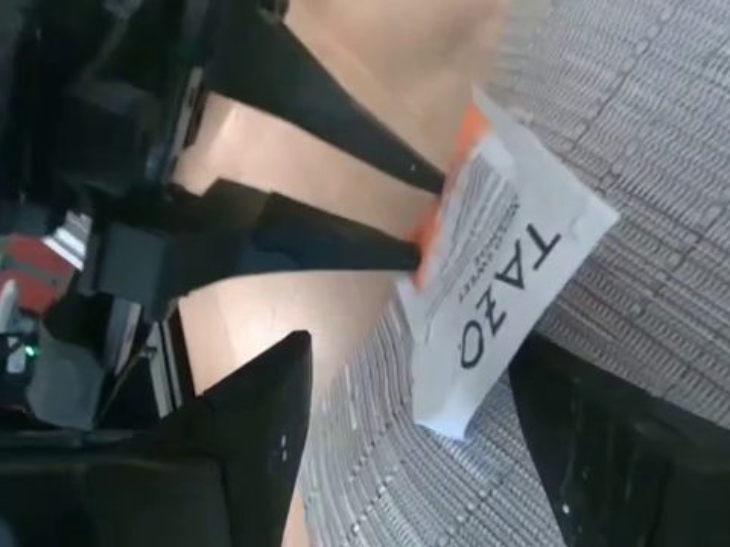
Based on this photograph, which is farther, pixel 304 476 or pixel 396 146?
pixel 304 476

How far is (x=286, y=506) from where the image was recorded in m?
0.084

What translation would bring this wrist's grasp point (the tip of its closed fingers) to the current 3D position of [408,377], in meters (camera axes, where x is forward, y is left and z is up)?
(0.032, 0.001, -0.011)

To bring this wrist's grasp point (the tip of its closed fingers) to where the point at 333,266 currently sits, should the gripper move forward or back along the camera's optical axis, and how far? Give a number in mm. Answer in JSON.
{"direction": "forward", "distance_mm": 35}

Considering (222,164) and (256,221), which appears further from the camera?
(222,164)

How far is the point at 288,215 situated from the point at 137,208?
1.54 inches

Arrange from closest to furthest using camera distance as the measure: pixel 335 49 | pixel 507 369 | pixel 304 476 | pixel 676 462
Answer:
pixel 676 462 → pixel 507 369 → pixel 304 476 → pixel 335 49

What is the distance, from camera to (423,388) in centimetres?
13.0

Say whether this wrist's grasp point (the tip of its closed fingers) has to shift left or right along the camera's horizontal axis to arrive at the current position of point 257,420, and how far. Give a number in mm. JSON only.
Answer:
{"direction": "left", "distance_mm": 27}

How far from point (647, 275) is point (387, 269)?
0.071 m

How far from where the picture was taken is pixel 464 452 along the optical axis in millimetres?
120

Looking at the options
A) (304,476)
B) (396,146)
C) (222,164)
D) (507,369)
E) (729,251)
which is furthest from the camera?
(222,164)

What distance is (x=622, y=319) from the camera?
9.8 centimetres

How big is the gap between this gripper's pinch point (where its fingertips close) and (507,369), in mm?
21

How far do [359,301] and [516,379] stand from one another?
0.069 m

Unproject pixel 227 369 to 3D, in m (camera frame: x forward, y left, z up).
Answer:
(0.228, 0.063, -0.044)

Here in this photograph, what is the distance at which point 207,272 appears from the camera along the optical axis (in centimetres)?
13.4

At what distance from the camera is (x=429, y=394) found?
0.416 ft

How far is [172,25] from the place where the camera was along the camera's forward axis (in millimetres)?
118

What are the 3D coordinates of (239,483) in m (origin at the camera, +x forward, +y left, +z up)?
(0.061, 0.015, -0.026)

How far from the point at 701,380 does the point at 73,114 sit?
13.6cm

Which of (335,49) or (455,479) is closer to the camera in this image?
(455,479)

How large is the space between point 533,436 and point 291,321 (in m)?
0.115

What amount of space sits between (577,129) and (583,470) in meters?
0.075

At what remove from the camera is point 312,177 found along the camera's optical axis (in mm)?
209

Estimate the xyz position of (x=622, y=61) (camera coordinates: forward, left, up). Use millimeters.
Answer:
(108, -57, 47)

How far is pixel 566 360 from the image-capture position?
0.286ft
